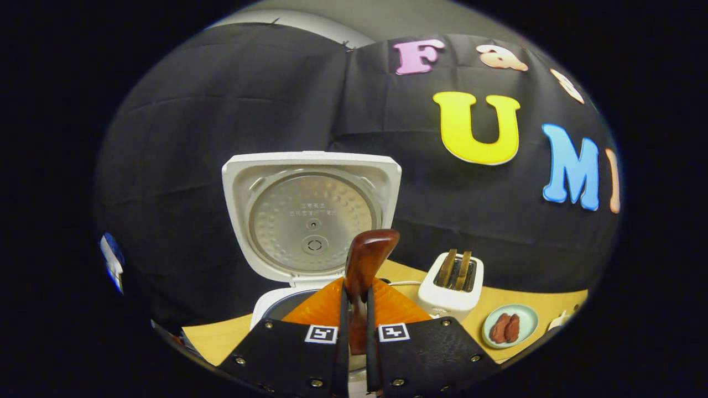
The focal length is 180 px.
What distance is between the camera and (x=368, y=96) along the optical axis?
0.70m

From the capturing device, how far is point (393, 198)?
24.2 centimetres

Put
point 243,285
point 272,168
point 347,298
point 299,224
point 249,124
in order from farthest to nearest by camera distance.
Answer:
point 243,285
point 249,124
point 299,224
point 272,168
point 347,298

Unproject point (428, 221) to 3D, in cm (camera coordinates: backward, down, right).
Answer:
(-62.8, 8.1, 27.7)

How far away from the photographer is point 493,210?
46.7 cm

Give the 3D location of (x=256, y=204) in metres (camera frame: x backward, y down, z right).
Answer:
(-0.197, 0.003, -0.123)

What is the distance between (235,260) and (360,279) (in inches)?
37.80

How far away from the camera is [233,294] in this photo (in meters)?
0.68

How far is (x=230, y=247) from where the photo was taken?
2.417 ft

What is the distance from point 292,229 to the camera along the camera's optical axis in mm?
228

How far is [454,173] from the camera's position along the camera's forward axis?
547 mm

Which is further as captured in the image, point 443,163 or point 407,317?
point 443,163

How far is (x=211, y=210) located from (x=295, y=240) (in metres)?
0.77

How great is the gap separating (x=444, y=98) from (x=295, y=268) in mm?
761

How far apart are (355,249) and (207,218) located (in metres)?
0.92

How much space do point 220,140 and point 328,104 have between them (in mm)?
601

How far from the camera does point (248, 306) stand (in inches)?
28.92

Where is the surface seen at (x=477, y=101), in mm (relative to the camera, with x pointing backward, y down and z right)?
(-433, -423, 448)

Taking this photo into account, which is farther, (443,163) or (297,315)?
(443,163)

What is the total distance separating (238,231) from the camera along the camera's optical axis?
198 millimetres

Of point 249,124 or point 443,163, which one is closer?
point 443,163

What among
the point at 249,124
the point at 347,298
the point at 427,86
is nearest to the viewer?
the point at 347,298

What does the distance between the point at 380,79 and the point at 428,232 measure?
810 mm
